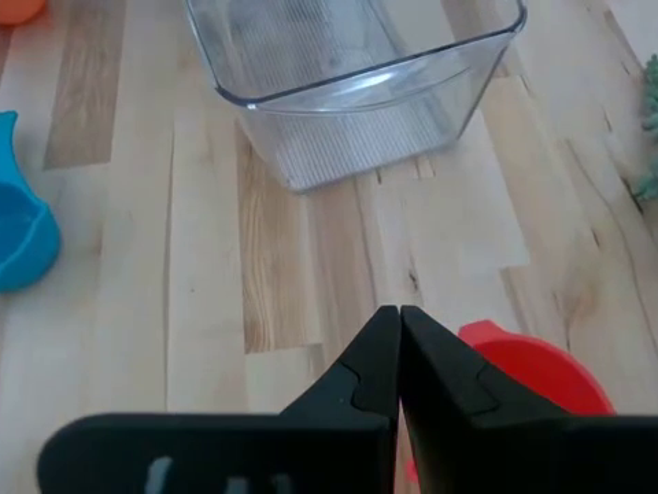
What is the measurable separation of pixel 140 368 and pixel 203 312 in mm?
45

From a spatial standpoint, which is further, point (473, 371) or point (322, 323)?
point (322, 323)

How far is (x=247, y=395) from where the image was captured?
0.24 meters

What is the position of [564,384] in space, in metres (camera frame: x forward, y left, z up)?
(0.191, -0.105, -0.062)

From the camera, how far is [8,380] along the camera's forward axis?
255 mm

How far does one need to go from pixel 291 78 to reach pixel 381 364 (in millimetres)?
308

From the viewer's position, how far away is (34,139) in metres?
0.33

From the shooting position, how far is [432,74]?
23.7 centimetres

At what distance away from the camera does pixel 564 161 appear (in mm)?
292

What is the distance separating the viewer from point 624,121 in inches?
11.92

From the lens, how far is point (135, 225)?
29.4 centimetres

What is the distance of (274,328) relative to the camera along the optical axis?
25.6cm

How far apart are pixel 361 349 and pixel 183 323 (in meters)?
0.20

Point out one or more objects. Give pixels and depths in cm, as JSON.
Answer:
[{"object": "red cup", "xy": [532, 373], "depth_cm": 19.9}]

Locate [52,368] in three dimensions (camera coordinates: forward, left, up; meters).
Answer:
(0.256, 0.154, -0.068)

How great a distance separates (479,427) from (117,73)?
1.262 feet

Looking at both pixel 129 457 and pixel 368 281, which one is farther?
pixel 368 281

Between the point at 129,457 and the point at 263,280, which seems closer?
the point at 129,457
